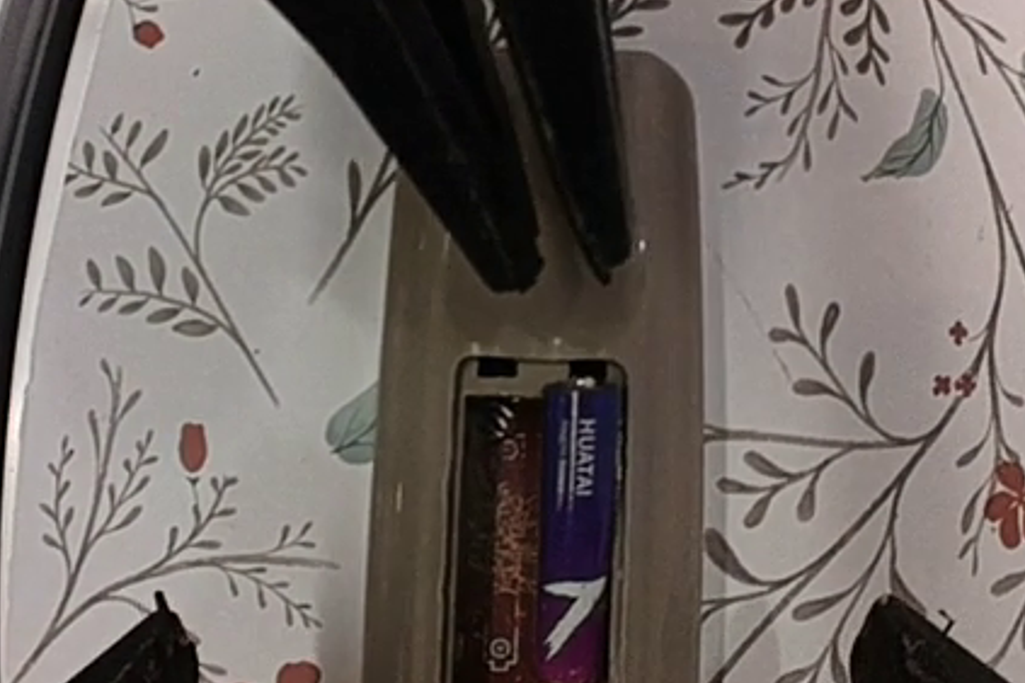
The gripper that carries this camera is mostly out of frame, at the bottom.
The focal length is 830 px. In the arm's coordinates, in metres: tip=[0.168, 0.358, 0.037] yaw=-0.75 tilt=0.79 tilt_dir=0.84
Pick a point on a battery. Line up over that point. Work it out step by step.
Battery: pixel (582, 446)
Spot straight below the gripper: (525, 644)
Error right in the image ≈ 0.008 m
Error up in the image ≈ 0.028 m
Image right, in the arm's axes = (cos(yaw), sin(yaw)) = (cos(-0.75), sin(-0.75)) = (0.732, -0.682)
Image up, in the arm's axes = (-sin(yaw), cos(yaw)) = (0.682, 0.732)
Move = error right × image right + error up × image up = 0.008 × (0.732, -0.682) + 0.028 × (0.682, 0.732) = (0.025, 0.015) m
New position = tip + move = (0.168, 0.358) + (0.025, 0.015) = (0.193, 0.373) m
Length of the move = √(0.025² + 0.015²) = 0.029 m
Lined up to begin with (within 0.02 m)? 0.029 ≥ 0.02, so no
